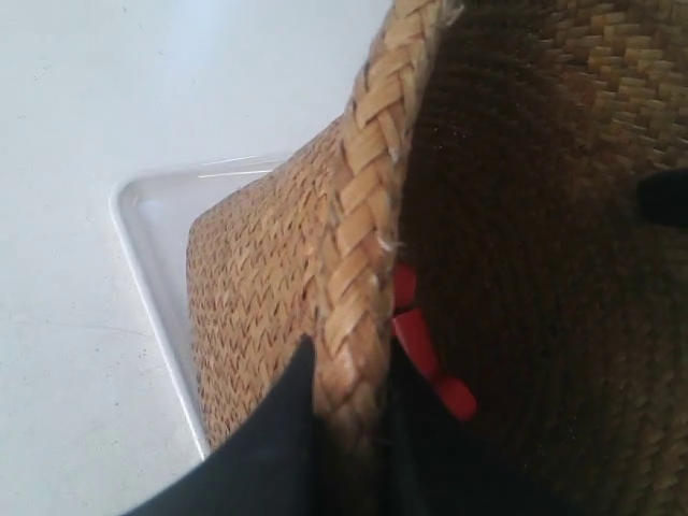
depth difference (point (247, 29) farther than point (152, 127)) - 128 mm
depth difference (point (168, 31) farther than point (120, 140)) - 88 mm
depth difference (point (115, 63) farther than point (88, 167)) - 63 mm
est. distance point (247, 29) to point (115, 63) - 166 mm
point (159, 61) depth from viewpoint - 497 mm
